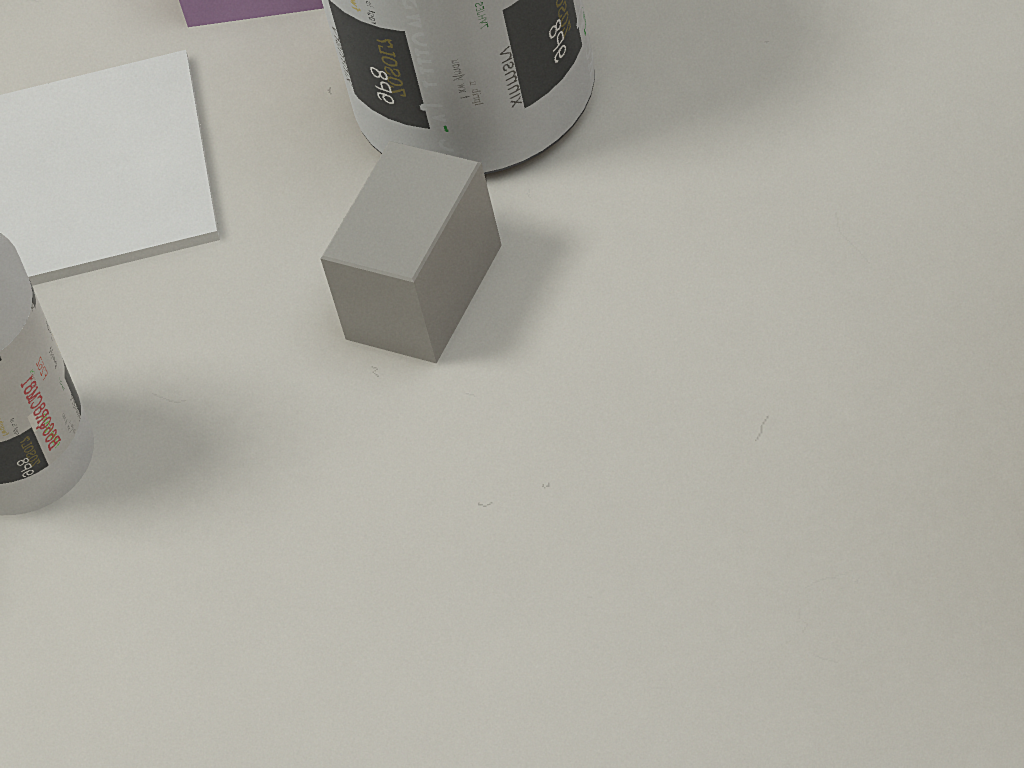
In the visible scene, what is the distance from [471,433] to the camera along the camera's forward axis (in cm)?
94.4

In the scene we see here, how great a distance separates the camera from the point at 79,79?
1.05 meters

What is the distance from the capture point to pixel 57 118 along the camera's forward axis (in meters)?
1.04

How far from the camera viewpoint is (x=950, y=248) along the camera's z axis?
37.70 inches

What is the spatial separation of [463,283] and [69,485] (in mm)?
125

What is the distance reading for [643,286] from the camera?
96.7cm

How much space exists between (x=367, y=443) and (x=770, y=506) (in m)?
0.12

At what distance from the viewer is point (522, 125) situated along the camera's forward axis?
0.99 m

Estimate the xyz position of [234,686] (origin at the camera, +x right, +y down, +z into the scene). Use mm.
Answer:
(-74, 81, 904)

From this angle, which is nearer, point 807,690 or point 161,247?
point 807,690

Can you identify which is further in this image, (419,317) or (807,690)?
(419,317)

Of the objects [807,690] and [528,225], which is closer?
[807,690]

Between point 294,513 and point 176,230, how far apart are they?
11.1 centimetres

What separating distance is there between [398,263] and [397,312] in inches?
0.70

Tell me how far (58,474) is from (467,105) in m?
0.16

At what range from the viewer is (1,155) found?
1.03 m

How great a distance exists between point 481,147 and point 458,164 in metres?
0.03

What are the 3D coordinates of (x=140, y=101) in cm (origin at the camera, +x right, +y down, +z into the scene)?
(-11.4, -8.7, 103.7)

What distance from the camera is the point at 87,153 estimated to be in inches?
40.42

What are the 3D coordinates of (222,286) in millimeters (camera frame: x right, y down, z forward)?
(-85, -29, 991)

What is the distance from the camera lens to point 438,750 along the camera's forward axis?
882 mm
